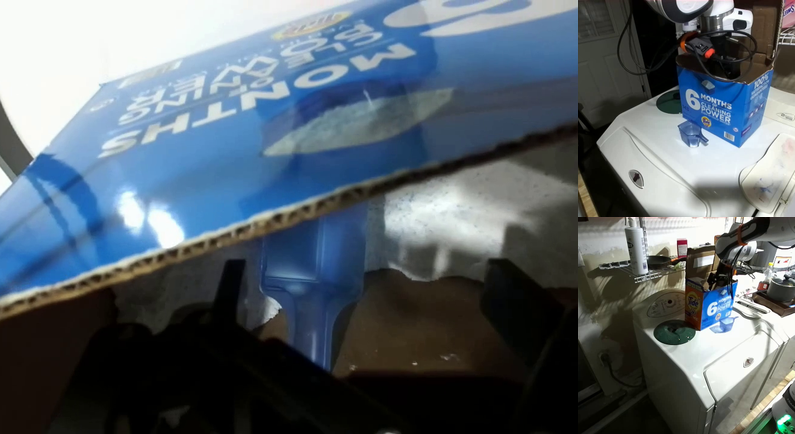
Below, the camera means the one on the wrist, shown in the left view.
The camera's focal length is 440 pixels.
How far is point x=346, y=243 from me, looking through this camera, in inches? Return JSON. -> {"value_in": 10.0}
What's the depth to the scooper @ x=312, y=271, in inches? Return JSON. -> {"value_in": 9.9}
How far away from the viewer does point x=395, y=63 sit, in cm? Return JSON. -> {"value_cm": 15.1}
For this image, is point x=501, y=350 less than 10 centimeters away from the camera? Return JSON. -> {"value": false}
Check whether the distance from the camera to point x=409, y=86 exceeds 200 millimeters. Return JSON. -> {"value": false}
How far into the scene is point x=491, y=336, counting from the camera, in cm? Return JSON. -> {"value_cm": 23.9}
